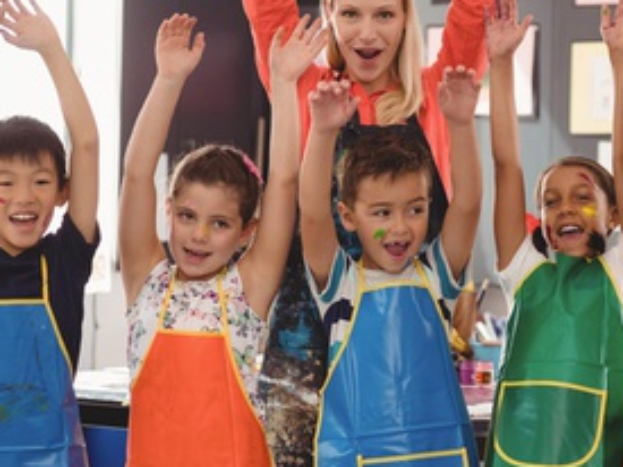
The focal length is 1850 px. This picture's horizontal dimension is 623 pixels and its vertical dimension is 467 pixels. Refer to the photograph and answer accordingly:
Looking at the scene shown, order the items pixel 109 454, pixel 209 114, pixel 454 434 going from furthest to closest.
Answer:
pixel 209 114
pixel 109 454
pixel 454 434

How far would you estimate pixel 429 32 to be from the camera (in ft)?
21.7

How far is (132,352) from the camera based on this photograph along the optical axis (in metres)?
2.97

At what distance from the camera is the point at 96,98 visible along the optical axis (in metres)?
6.44

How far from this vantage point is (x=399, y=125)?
2.95 m

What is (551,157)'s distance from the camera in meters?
6.31

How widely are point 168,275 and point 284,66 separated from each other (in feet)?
1.30

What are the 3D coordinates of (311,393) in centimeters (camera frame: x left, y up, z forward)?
(0, -25, 295)

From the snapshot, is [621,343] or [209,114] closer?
[621,343]

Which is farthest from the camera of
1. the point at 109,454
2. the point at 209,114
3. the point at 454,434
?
the point at 209,114

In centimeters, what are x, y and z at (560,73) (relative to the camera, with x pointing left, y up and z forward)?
(-85, 54, 624)

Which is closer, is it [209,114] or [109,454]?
[109,454]

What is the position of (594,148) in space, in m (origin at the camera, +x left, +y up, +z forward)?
(-0.96, 0.29, 6.20)

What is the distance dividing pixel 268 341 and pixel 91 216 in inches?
14.8

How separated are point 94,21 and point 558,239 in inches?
149

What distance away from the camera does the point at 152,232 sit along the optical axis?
9.78ft

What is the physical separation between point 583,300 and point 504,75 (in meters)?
0.38

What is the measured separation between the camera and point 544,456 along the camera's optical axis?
285 cm

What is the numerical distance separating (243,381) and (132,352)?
19 cm

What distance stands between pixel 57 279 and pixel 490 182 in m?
3.33

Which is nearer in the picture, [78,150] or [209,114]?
[78,150]

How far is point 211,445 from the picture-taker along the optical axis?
289cm

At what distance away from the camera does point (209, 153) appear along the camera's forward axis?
300cm
